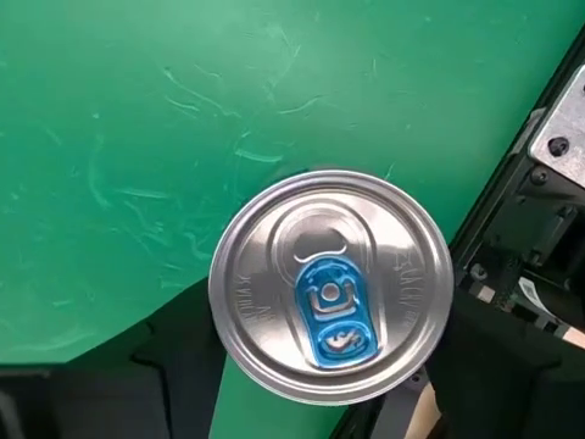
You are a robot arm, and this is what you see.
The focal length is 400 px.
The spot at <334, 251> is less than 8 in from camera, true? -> yes
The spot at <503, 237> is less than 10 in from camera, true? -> yes
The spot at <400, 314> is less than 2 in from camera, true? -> no
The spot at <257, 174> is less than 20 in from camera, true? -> yes
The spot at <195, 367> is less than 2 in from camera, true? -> no
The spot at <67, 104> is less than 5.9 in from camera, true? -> no
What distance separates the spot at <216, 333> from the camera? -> approx. 3.4 in
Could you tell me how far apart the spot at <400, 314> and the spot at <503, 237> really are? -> approx. 4.9 in
